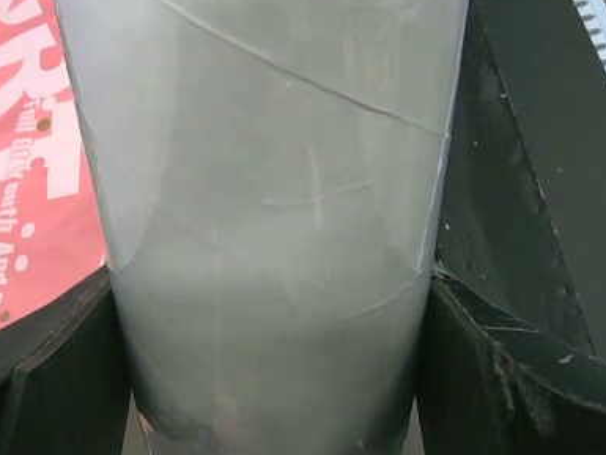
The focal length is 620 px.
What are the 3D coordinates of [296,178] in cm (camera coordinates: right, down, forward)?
(-0.1, -0.6, 8.1)

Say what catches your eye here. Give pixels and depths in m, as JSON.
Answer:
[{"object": "tube", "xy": [262, 51], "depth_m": 0.071}]

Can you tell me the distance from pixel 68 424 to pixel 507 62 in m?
0.34

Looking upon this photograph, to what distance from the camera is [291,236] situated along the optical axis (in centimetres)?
8.5

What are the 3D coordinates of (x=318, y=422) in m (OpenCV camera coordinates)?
(0.003, 0.033, 0.106)

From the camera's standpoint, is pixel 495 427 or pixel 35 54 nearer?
pixel 495 427

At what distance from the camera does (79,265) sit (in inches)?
15.76

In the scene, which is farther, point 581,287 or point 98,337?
point 581,287

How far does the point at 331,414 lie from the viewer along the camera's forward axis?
0.11 meters

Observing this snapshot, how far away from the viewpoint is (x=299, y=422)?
0.10 meters

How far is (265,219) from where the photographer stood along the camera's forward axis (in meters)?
0.08

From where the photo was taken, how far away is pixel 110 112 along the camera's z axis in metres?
0.08

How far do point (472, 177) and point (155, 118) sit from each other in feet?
0.97

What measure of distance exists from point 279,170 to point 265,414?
0.04m

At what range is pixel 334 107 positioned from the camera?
0.08 metres

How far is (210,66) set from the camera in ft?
0.24

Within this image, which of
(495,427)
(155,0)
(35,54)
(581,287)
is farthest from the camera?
(35,54)

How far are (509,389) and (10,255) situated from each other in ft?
1.34
